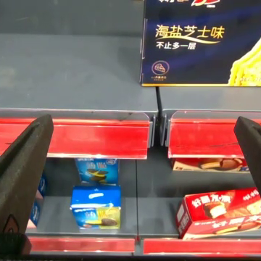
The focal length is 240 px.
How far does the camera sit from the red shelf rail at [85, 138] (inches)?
Looks like 8.9 inches.
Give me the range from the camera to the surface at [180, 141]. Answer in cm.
Close to 22.9 centimetres.
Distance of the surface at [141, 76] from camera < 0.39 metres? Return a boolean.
true
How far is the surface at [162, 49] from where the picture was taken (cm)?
21.2 centimetres from the camera.
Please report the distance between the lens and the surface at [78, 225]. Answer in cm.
Close to 49.1 centimetres.
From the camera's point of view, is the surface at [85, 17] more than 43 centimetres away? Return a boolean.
false
